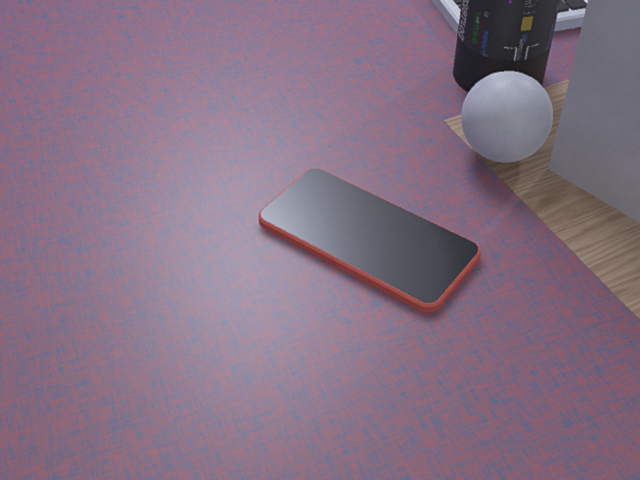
Operator: How far is the ball @ column 507, row 116 from where the picture was taken, in centimeters? Return JSON.
Robot: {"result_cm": 65.2}
Operator: How far back from the lens is the phone @ column 371, row 238, in centimeters? Return JSON.
Robot: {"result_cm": 63.0}
Operator: Please report the distance between the lens and the surface at column 341, row 440. Answer in centimeters. Return JSON.
Robot: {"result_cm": 52.6}
Operator: The surface at column 512, row 122 or the surface at column 527, row 479: which one is nearer the camera? Return JSON.
Robot: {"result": "surface at column 527, row 479"}
Operator: Determine whether the surface at column 77, row 149 is positioned farther from the camera than the surface at column 451, row 34. Return JSON.
Robot: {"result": false}
Operator: Could you check which is nearer to the camera, the surface at column 377, row 209 or the surface at column 565, row 72? Return JSON.
Robot: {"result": "surface at column 377, row 209"}
Operator: Determine the distance from the ball @ column 507, row 116 to the phone @ column 371, row 238. Answer in centimeters. Return JSON.
Robot: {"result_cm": 13.2}
